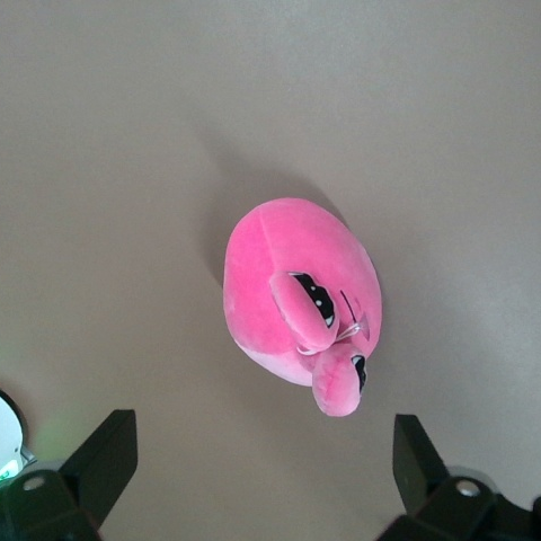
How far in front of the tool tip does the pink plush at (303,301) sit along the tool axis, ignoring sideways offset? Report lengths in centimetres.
~14.7 cm

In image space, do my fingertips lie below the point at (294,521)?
no

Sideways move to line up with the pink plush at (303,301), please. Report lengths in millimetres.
right by 18 mm

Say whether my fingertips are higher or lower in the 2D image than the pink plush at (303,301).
lower

